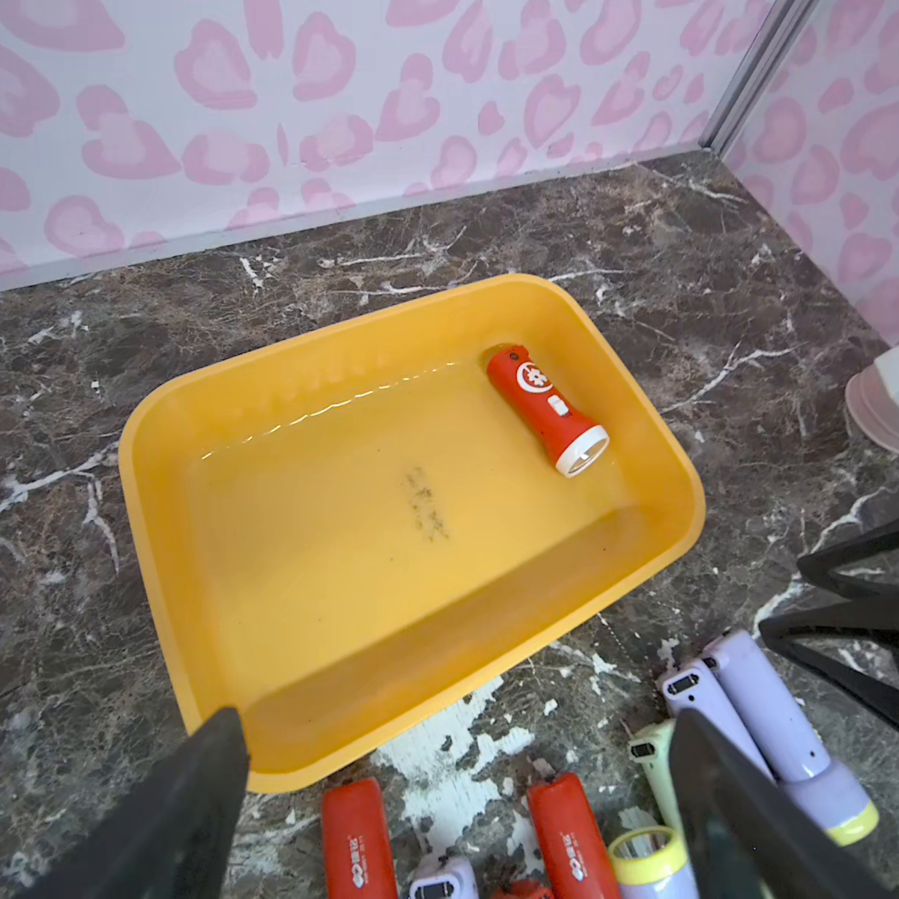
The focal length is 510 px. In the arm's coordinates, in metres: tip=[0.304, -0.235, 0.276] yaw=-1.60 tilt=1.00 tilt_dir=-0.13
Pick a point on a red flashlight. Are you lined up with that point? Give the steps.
Red flashlight: at (354, 819)
Where the gripper would land if it went straight down: (390, 750)
Offset right in the image ~ -0.019 m
Offset up in the image ~ -0.031 m
Image right, in the arm's axes = (cos(yaw), sin(yaw)) = (cos(-1.60), sin(-1.60)) = (-0.029, -1.000)
Image up, in the arm's axes = (-sin(yaw), cos(yaw)) = (1.000, -0.029)
Move = offset right * image right + offset up * image up = -0.019 * (-0.029, -1.000) + (-0.031) * (1.000, -0.029) = (-0.030, 0.020) m
Target = tip + move = (0.304, -0.235) + (-0.030, 0.020) = (0.274, -0.215) m
Length of the move = sqrt((-0.030)**2 + 0.020**2) = 0.036 m
Lined up (within 0.02 m)? 0.036 >= 0.02, so no
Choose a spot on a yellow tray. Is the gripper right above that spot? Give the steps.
Yellow tray: at (374, 548)
Where the gripper would land if it went straight down: (390, 750)
Offset right in the image ~ -0.020 m
Offset up in the image ~ 0.122 m
Image right, in the arm's axes = (cos(yaw), sin(yaw)) = (cos(-1.60), sin(-1.60)) = (-0.029, -1.000)
Image up, in the arm's axes = (-sin(yaw), cos(yaw)) = (1.000, -0.029)
Move = offset right * image right + offset up * image up = -0.020 * (-0.029, -1.000) + 0.122 * (1.000, -0.029) = (0.123, 0.016) m
Target = tip + move = (0.304, -0.235) + (0.123, 0.016) = (0.427, -0.219) m
Length of the move = sqrt(0.123**2 + 0.016**2) = 0.124 m
Lined up (within 0.02 m)? 0.124 >= 0.02, so no
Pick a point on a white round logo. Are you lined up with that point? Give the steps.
White round logo: at (534, 382)
Where the gripper would land if it went straight down: (390, 750)
Offset right in the image ~ 0.101 m
Offset up in the image ~ 0.250 m
Image right, in the arm's axes = (cos(yaw), sin(yaw)) = (cos(-1.60), sin(-1.60)) = (-0.029, -1.000)
Image up, in the arm's axes = (-sin(yaw), cos(yaw)) = (1.000, -0.029)
Move = offset right * image right + offset up * image up = 0.101 * (-0.029, -1.000) + 0.250 * (1.000, -0.029) = (0.247, -0.108) m
Target = tip + move = (0.304, -0.235) + (0.247, -0.108) = (0.551, -0.343) m
Length of the move = sqrt(0.247**2 + (-0.108)**2) = 0.270 m
Lined up (within 0.02 m)? 0.270 >= 0.02, so no
